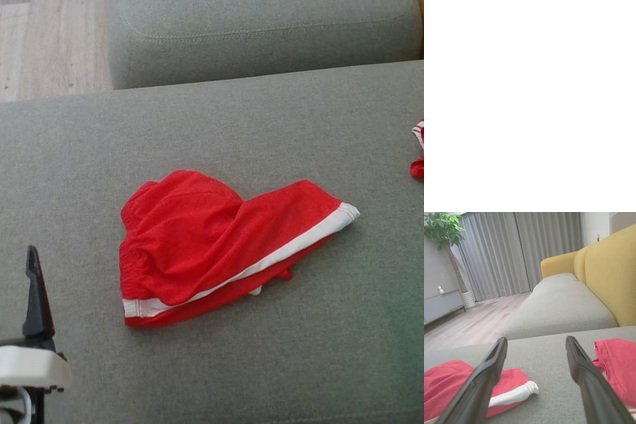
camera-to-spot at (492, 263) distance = 3.87 metres.
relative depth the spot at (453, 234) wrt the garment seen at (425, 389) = 2.83 metres.
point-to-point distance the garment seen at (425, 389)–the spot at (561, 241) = 3.80 metres.
